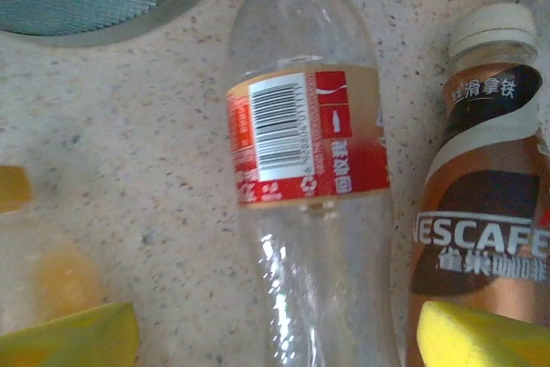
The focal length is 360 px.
Looking from the camera, should the label 'the brown Nescafe bottle located at (483,230) is on the right of the yellow-capped bottle located at (8,239)' be rejected?
no
If the yellow-capped bottle located at (8,239) were knocked directly away from the brown Nescafe bottle located at (483,230), would it slide toward the right or left edge of the picture?
left
If a sonar at the camera pinged, whose echo would come back first, the brown Nescafe bottle located at (483,230) or the yellow-capped bottle located at (8,239)?
the brown Nescafe bottle
